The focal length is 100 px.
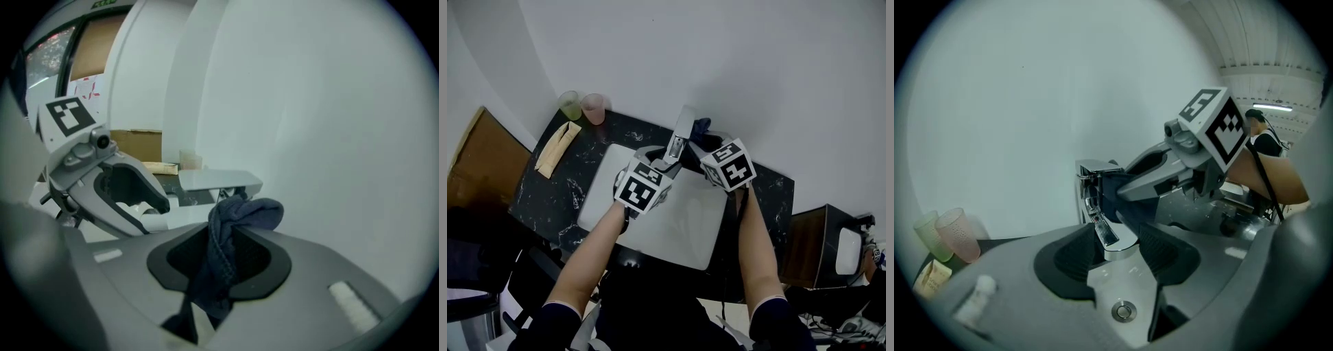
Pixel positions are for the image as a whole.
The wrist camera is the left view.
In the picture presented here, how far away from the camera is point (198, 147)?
0.519 m

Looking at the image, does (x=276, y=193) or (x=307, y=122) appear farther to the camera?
(x=276, y=193)

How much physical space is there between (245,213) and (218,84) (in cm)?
42.1

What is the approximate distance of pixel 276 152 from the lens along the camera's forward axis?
5.69 inches

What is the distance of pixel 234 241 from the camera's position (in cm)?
9.5

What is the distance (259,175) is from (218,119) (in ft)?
0.798

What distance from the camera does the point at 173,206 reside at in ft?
0.950

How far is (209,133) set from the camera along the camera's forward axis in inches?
15.26

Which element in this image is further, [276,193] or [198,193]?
[198,193]

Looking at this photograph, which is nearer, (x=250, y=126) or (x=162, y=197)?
(x=162, y=197)

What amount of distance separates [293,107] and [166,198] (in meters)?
0.216

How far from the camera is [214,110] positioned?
0.348 metres

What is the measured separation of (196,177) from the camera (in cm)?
10.3

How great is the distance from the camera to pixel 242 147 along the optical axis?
218 mm

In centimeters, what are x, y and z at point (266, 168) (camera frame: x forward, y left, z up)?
(16.1, -7.6, 0.8)

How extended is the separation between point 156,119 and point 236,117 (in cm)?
73.5

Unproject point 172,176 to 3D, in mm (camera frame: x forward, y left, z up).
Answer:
(404, 199, -13)
